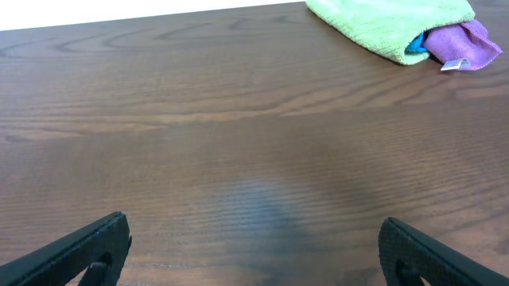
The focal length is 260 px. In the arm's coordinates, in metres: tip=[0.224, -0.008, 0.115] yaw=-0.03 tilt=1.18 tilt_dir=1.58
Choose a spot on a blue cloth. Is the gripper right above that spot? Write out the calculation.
Blue cloth: pixel (417, 44)
Spot straight below the gripper: below the image
Offset right in the image ~ 0.220 m
Offset up in the image ~ 0.306 m
Image right, in the arm's axes = (cos(yaw), sin(yaw)) = (cos(-0.03), sin(-0.03)) = (1.000, -0.030)
Image up, in the arm's axes = (-sin(yaw), cos(yaw)) = (0.030, 1.000)
Move = offset right * image right + offset up * image up = 0.220 * (1.000, -0.030) + 0.306 * (0.030, 1.000) = (0.229, 0.299) m
New position = tip + move = (0.224, -0.008) + (0.229, 0.299) = (0.453, 0.291) m
Distance to move = sqrt(0.229**2 + 0.299**2) = 0.377 m
Lined up (within 0.02 m)? 0.377 >= 0.02, so no
